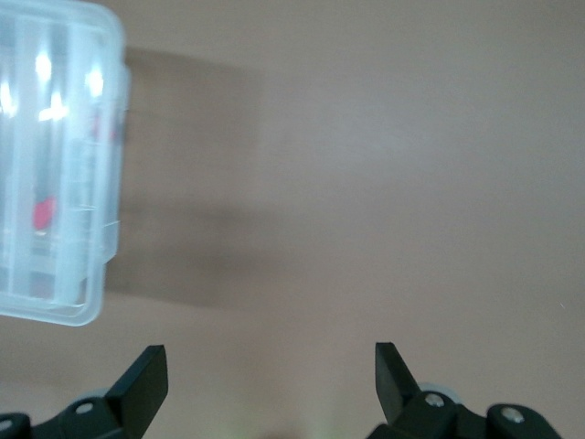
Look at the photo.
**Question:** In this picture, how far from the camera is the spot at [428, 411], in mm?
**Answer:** 100 mm

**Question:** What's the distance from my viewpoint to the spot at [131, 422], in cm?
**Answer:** 11.8 cm

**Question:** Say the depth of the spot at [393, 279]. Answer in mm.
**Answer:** 623 mm

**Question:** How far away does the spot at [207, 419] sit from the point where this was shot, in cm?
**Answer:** 65.9 cm

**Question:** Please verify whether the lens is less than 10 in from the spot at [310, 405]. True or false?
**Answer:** False

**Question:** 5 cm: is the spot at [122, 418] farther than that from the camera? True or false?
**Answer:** True

